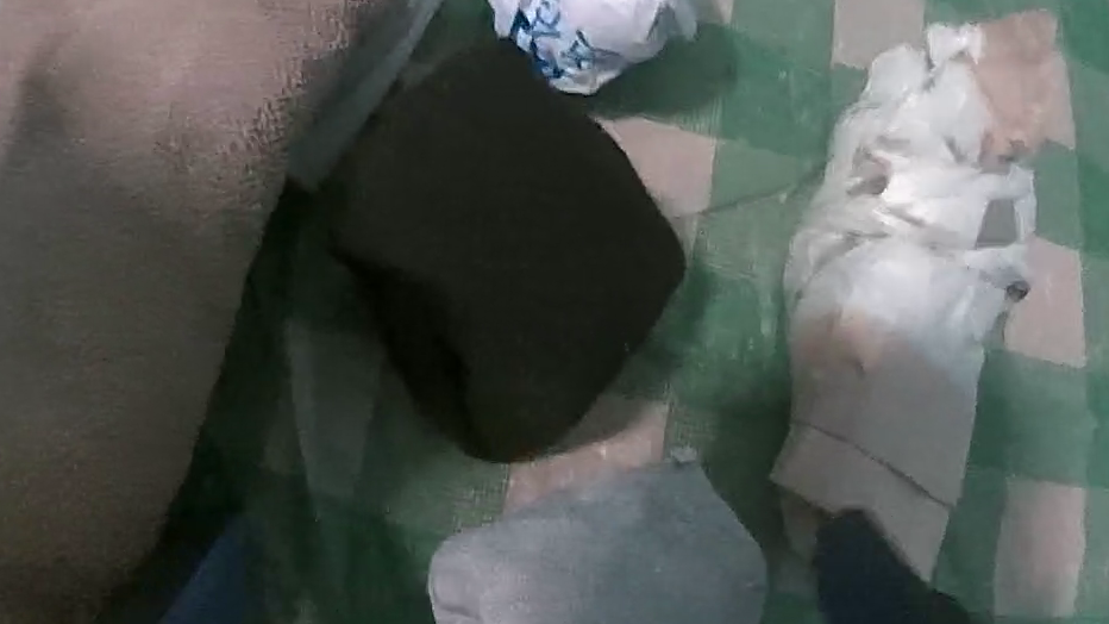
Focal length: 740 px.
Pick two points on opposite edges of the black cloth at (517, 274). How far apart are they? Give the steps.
Physical size ~ 6.4 cm
Opposite edges: (361, 129), (621, 370)
Apparent size = sqrt((621 - 361)**2 + (370 - 129)**2) = 355 px
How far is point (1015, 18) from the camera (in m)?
0.12
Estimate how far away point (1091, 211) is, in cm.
17.3
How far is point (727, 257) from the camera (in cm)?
16.2
